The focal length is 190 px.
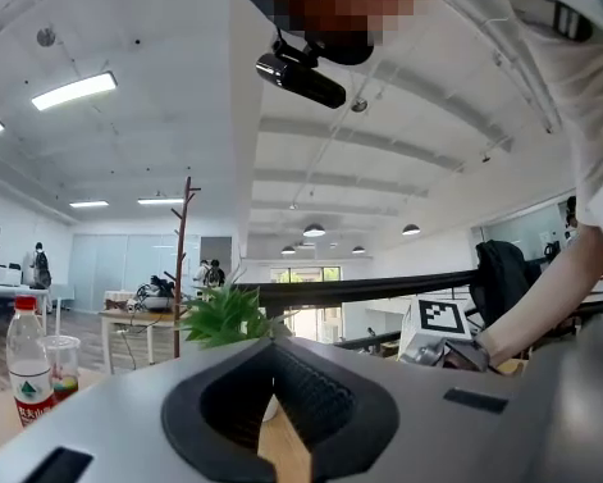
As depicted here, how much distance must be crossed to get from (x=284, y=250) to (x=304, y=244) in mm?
870

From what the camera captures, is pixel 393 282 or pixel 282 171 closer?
pixel 393 282

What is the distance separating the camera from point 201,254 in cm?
503.5

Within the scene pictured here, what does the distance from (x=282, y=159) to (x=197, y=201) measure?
293.1cm

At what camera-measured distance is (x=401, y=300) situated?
7425mm

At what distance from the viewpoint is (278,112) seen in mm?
3016

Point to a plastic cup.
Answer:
(63, 364)

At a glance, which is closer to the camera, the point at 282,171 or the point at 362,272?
the point at 282,171

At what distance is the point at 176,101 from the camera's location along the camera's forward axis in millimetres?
2310

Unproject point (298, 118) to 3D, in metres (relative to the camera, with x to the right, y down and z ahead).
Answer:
(0.004, -2.241, 3.211)

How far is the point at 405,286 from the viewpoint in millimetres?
868

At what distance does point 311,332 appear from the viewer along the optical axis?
8438mm

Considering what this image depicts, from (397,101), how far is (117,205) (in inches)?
295.18

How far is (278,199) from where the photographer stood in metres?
6.063

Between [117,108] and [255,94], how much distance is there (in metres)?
3.193

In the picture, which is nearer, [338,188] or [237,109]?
[237,109]

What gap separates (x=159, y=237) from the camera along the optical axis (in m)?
4.662

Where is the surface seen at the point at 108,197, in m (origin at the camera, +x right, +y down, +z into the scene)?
(-5.793, -1.392, 4.098)
